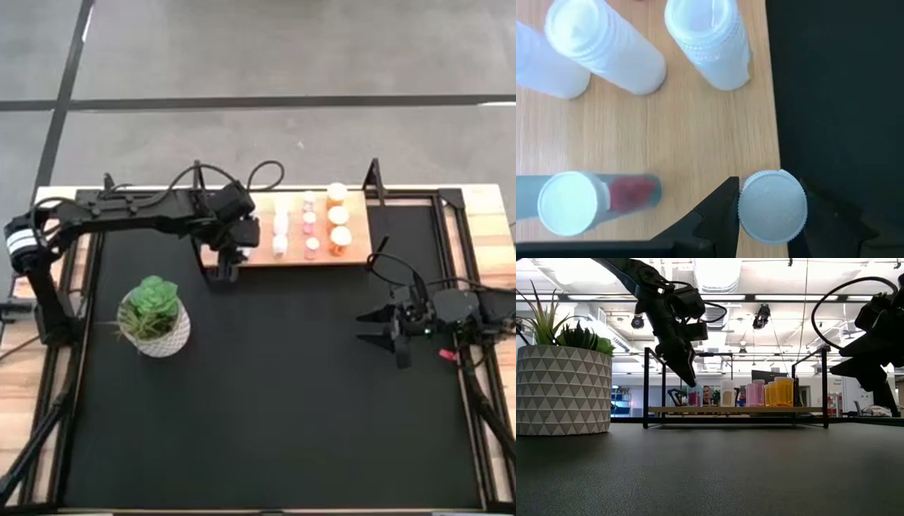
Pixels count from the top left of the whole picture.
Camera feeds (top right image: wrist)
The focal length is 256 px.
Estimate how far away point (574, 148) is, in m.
0.16
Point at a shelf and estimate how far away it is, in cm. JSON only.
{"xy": [690, 135], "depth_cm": 15.2}
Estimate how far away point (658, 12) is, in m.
0.16
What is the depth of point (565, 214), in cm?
9.8
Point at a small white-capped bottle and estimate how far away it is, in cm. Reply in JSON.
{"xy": [771, 206], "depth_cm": 9.0}
